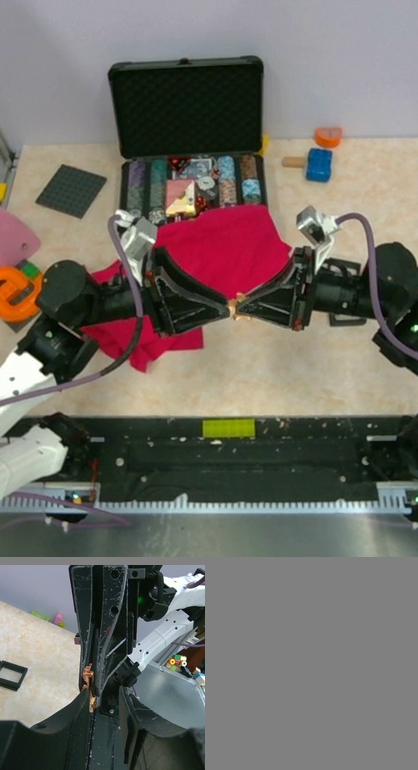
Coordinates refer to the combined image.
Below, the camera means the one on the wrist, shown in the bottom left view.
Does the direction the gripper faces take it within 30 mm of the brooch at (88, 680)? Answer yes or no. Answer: yes
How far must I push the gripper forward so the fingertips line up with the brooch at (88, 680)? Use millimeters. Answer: About 15 mm, forward only.
